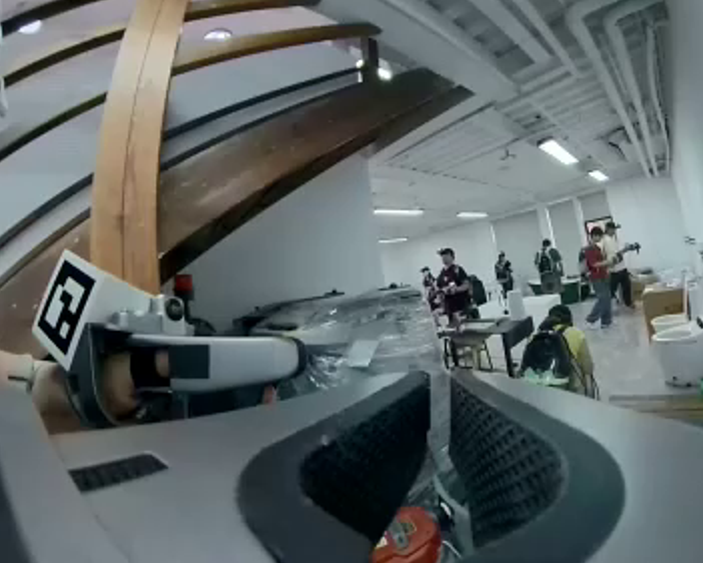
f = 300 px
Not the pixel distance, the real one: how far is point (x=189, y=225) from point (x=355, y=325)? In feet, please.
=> 2.1 feet.
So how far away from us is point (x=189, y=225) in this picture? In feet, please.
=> 2.9 feet.
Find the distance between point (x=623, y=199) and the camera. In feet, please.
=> 10.8 feet.
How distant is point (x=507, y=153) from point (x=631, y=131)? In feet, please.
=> 4.7 feet.
